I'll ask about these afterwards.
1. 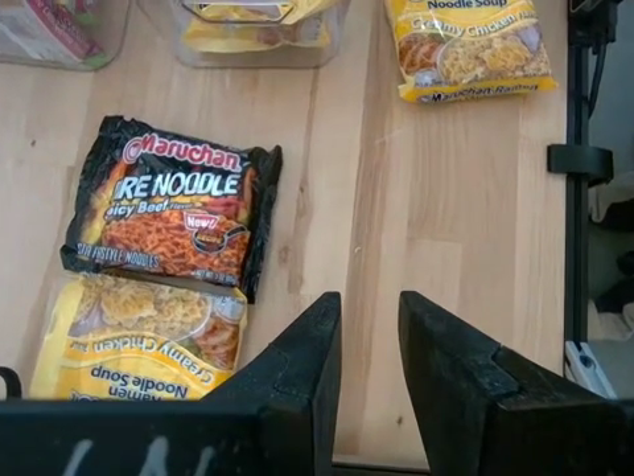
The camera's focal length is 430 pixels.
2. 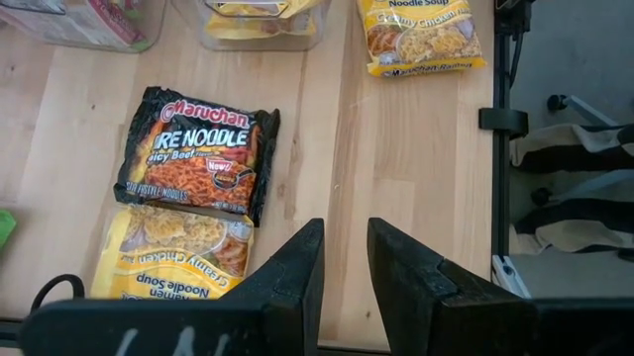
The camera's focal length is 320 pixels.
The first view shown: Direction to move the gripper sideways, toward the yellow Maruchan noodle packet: right.
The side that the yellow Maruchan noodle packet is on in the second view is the right.
